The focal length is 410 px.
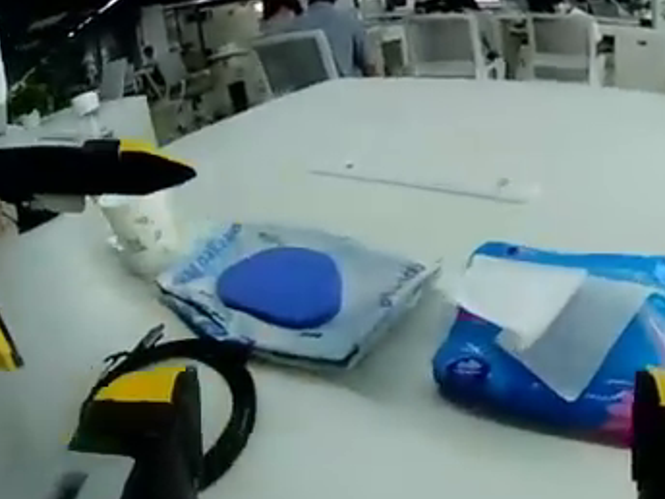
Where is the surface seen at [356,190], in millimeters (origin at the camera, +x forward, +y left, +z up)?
(460, -27, 66)

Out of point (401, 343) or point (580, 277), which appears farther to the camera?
point (401, 343)

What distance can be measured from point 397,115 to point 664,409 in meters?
0.703

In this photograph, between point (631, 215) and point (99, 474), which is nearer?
point (99, 474)

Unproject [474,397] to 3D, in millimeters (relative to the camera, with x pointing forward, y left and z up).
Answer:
(194, -70, -78)

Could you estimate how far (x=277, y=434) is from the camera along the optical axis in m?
0.216

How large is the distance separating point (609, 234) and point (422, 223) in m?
0.174

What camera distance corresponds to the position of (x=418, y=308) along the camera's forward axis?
11.05 inches

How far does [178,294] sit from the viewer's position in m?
0.318

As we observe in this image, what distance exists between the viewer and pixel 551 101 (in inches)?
25.95

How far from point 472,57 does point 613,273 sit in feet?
7.480

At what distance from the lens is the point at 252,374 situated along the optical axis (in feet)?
0.844

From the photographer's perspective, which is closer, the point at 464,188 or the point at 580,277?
the point at 580,277

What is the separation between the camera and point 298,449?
205 mm

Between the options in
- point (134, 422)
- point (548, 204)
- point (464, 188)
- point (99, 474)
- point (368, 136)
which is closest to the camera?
point (134, 422)

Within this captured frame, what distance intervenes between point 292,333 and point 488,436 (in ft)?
0.435

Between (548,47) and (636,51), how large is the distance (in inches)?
30.02

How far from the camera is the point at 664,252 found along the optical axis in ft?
0.845

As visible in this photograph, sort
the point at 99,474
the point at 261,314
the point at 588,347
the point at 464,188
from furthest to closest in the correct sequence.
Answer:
1. the point at 464,188
2. the point at 261,314
3. the point at 99,474
4. the point at 588,347

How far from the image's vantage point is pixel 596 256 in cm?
17.5

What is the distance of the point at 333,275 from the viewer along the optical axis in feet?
0.977

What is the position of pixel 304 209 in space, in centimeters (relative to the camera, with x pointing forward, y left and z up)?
(44.3, 3.0, 4.2)

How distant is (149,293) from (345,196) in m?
0.233
